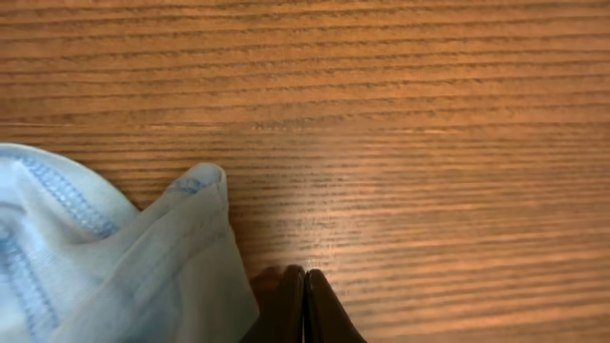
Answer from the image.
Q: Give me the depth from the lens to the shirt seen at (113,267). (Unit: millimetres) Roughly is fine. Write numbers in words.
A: one hundred millimetres
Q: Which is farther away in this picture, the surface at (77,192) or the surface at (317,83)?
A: the surface at (317,83)
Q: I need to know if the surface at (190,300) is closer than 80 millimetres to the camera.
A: no
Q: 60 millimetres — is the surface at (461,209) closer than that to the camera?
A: no
